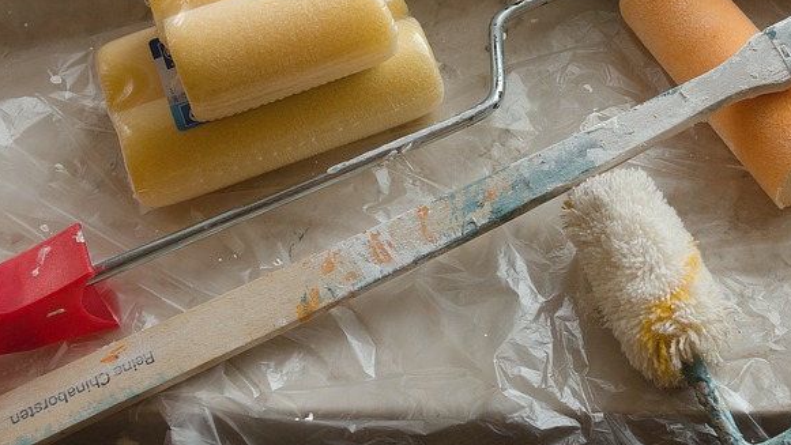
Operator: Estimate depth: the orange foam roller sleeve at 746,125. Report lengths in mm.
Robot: 464 millimetres
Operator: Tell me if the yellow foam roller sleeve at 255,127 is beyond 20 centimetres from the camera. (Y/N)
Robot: Y
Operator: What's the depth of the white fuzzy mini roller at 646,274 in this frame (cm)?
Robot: 43.3 centimetres
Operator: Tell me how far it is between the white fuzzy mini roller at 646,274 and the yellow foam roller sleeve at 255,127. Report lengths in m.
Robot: 0.141 metres
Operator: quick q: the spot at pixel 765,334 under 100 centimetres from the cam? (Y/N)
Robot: Y
